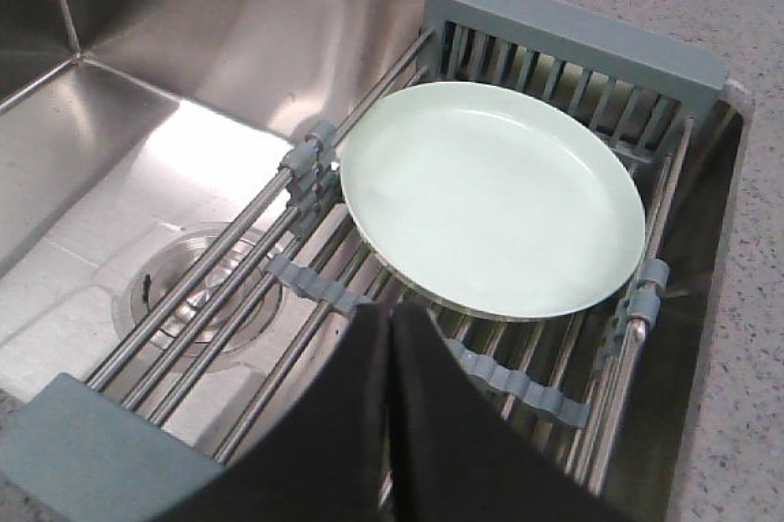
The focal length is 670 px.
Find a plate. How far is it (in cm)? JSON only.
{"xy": [492, 202], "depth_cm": 38.9}
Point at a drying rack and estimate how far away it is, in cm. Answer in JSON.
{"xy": [644, 89], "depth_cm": 41.3}
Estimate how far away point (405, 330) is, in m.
0.104
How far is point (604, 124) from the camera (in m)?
0.440
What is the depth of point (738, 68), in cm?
43.3
